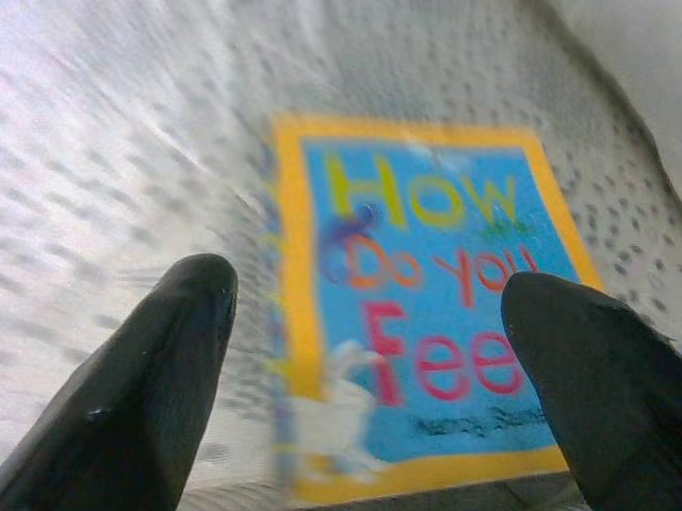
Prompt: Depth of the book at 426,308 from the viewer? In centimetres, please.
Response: 17.4 cm.

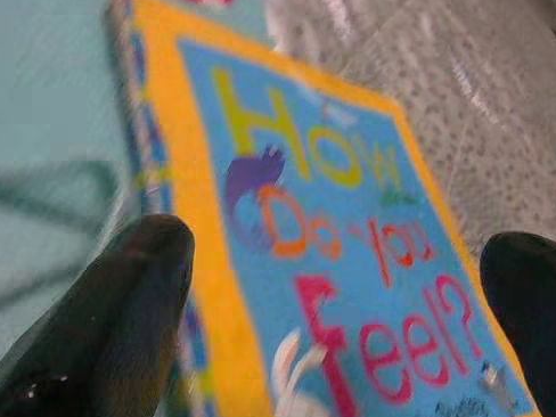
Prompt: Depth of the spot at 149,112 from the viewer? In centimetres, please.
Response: 13.4 cm.

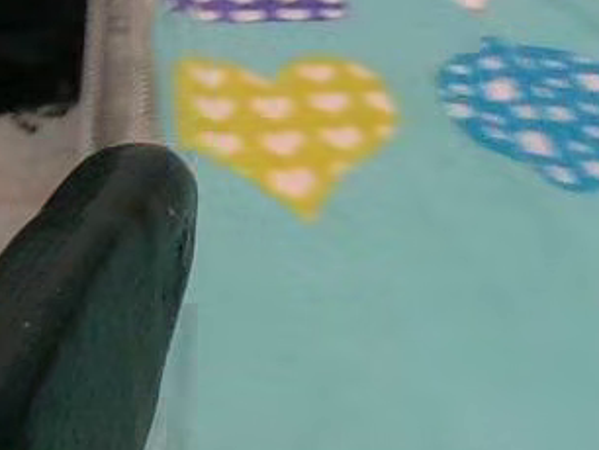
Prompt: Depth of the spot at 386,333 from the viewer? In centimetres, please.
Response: 30.8 cm.

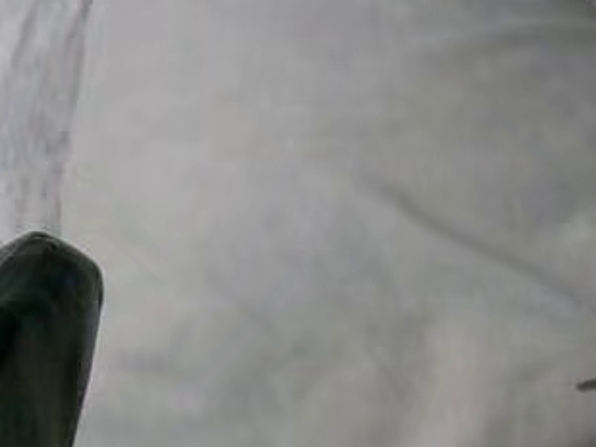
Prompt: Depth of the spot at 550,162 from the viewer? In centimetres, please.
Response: 29.7 cm.

